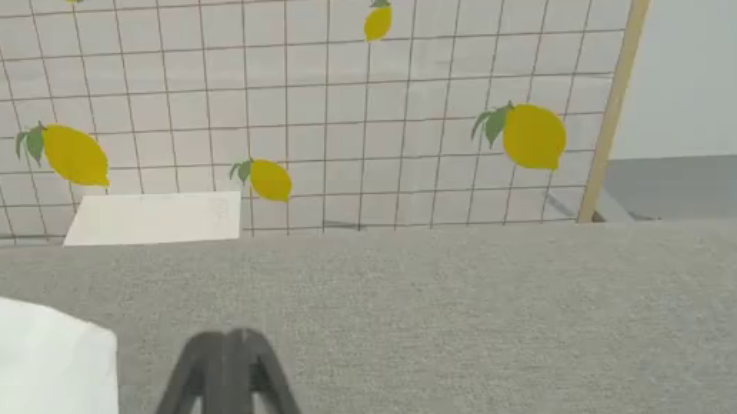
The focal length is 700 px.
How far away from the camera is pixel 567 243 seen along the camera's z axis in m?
0.450

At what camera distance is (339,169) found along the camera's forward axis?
3.152ft

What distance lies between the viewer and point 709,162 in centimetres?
125.7

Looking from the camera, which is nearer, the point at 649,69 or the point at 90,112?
the point at 90,112

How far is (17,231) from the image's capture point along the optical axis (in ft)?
3.067

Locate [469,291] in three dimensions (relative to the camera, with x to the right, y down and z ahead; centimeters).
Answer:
(5.2, 4.6, 39.4)

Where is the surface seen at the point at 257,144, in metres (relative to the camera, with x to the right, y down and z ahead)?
(-0.144, -0.082, 0.927)

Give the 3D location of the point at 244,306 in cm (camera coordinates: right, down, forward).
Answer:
(-6.5, 5.2, 37.1)

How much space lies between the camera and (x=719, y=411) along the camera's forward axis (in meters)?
0.317

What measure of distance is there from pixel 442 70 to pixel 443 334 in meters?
0.606

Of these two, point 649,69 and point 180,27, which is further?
point 649,69

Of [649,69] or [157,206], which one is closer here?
[157,206]

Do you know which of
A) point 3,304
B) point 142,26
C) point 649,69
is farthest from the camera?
point 649,69

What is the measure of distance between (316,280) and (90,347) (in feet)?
0.604

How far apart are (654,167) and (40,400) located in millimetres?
1181

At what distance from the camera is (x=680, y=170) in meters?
1.257

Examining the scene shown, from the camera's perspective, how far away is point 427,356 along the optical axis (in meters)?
0.340

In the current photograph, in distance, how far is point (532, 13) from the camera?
0.900 metres

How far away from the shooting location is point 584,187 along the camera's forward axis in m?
1.025

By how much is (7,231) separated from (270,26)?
0.467 m

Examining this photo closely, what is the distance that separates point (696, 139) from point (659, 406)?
1.001 metres

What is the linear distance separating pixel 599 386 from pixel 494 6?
639mm

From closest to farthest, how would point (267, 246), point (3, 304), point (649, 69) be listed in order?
point (3, 304) < point (267, 246) < point (649, 69)
